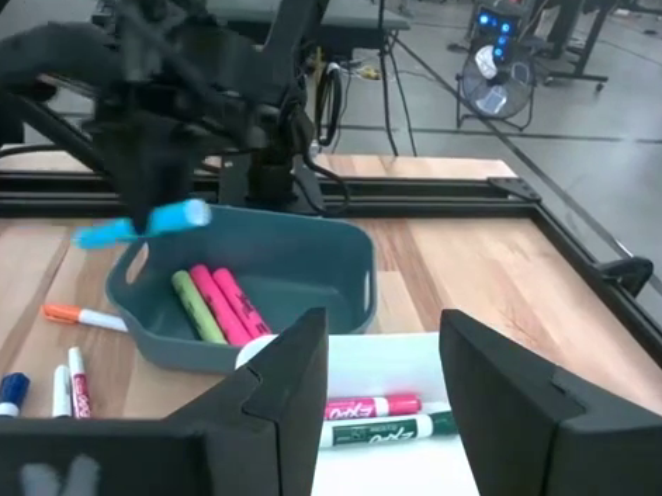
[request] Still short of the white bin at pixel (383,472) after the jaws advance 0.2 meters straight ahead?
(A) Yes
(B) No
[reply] (B)
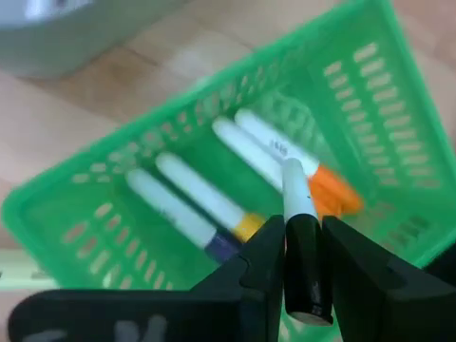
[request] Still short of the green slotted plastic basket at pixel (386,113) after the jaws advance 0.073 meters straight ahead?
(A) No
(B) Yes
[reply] (A)
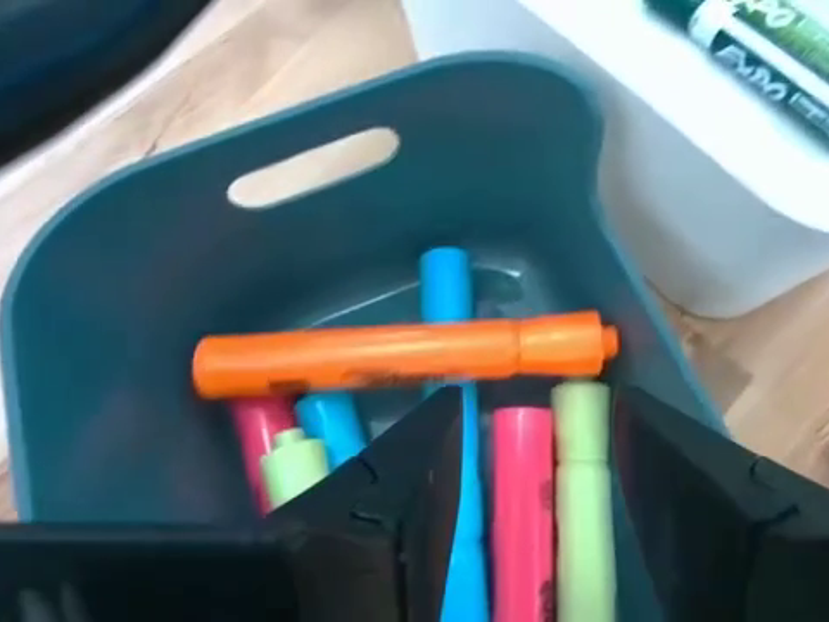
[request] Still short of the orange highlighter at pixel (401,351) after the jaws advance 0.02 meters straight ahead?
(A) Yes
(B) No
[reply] (A)
